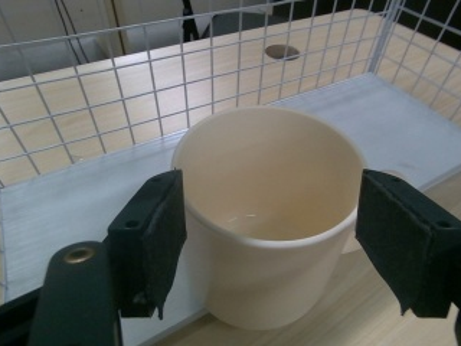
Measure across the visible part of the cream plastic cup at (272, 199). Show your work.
Physical size ≈ 11.1 cm
Endpoints: (261, 107), (288, 321)
Size in the image = √((288 - 261)² + (321 - 107)²) = 216 px
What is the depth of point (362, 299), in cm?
20.1
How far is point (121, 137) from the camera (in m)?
0.29
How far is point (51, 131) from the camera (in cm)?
29.4
